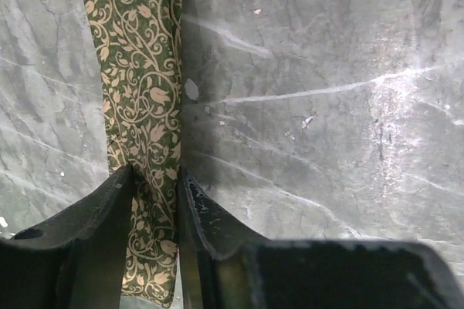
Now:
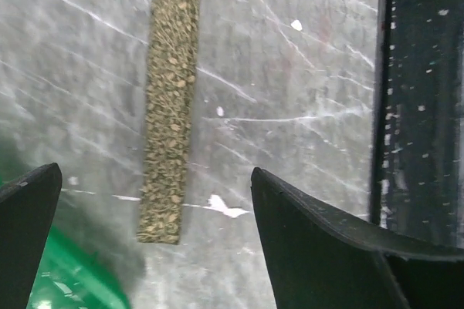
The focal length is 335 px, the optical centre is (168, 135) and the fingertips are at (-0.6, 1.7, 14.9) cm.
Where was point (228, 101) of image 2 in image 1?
[205, 64]
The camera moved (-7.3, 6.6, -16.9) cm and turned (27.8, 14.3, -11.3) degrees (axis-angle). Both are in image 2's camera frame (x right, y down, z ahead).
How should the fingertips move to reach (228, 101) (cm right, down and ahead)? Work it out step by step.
In image 1: (205, 64)
Lens distortion: small
With the camera's turn undone = (205, 64) rotated by (-27.8, -14.3, 11.3) degrees = (117, 230)
Parallax in y = 230 - 101 = 129 px
Pixels from centre = 230 - 135 = 95 px
Depth = (focal length * move down - pixels from centre * move ahead) / parallax = (335 * 6.6 - 95 * (-16.9)) / 129 = (2211 - (-1605.5)) / 129 = 3816.5 / 129 = 29.6 cm
Right of the camera = (x - centre x) * depth / focal length = (228 - 168) * 29.6 / 335 = 5.3 cm
Down from the camera = (y - centre y) * depth / focal length = (101 - 135) * 29.6 / 335 = -3.0 cm
From the fingertips = (right, down, depth) - fingertips = (5.3, -3.0, 29.6) - (-0.6, 1.7, 14.9) = (5.9, -4.7, 14.7) cm
Between the fingers? no
